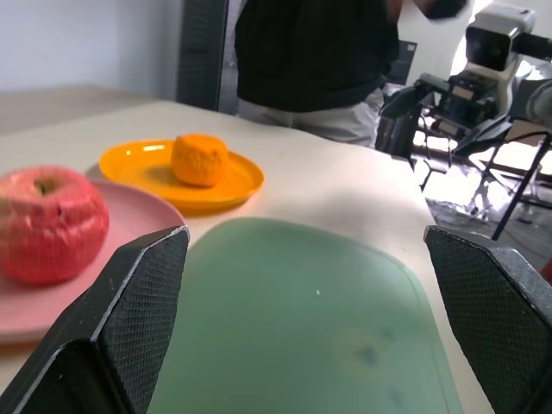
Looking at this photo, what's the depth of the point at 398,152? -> 85.3 centimetres.
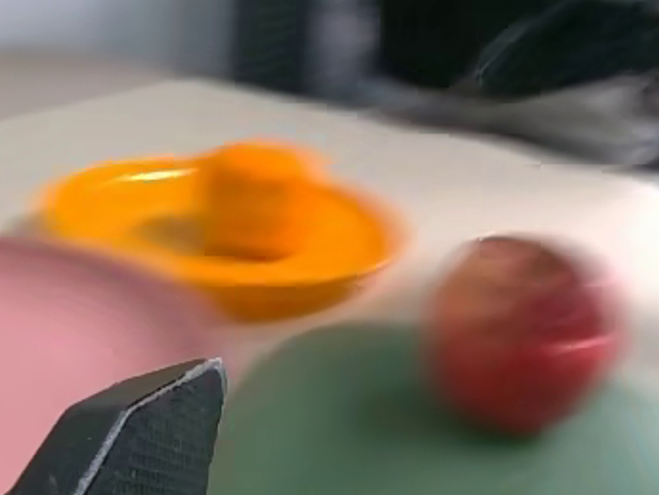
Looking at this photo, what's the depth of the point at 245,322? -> 36.1 centimetres.
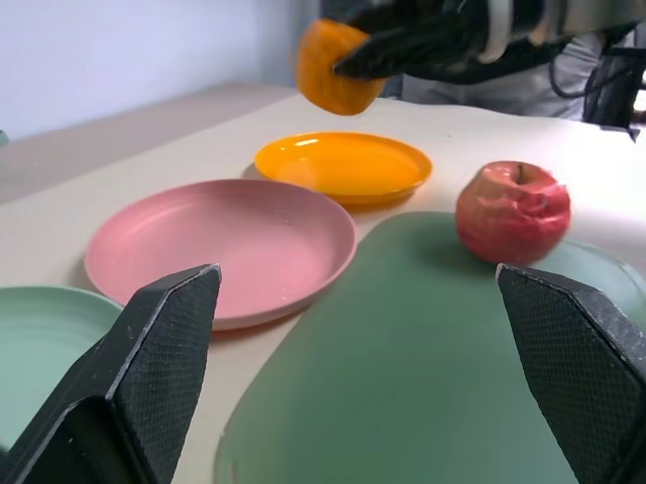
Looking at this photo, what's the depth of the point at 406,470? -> 16.7 centimetres.
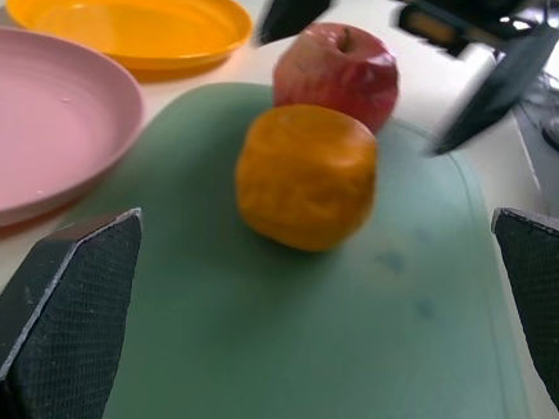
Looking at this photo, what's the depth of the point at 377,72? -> 28.1 centimetres.
